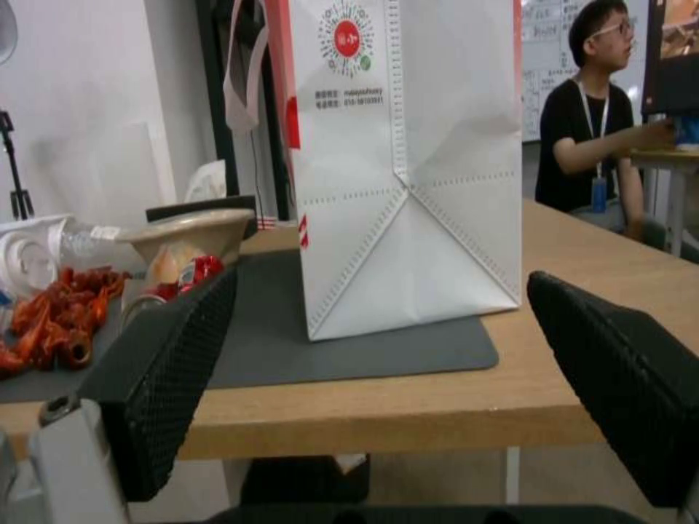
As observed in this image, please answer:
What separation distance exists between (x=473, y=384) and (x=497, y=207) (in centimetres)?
13.1

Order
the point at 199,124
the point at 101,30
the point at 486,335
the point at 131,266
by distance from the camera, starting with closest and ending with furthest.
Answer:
the point at 486,335 → the point at 131,266 → the point at 101,30 → the point at 199,124

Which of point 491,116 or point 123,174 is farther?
point 123,174

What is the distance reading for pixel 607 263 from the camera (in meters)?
0.370

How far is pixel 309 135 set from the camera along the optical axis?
0.937 feet

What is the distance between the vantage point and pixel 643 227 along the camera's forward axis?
5.205 ft

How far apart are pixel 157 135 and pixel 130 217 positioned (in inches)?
6.84

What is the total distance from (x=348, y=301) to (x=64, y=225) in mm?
555

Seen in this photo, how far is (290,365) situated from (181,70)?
2.938 ft

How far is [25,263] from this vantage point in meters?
0.505

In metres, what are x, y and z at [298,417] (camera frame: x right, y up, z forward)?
(-0.034, -0.072, 0.223)

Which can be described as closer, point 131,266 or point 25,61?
point 131,266

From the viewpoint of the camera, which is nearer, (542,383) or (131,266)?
(542,383)

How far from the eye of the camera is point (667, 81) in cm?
104.3

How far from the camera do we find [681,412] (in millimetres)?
68

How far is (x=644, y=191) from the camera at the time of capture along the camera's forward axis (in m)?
2.405

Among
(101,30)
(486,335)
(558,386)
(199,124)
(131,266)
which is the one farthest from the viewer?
(199,124)

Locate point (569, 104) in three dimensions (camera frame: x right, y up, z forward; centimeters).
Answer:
(97.8, 54.6, 158.2)

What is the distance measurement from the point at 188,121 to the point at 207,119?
95mm

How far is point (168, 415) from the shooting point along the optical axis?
3.10 inches

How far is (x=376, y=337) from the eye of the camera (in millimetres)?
305

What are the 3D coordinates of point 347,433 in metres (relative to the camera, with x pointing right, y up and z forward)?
(-0.003, -0.078, 0.219)

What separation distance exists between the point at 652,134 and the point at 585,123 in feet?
1.348
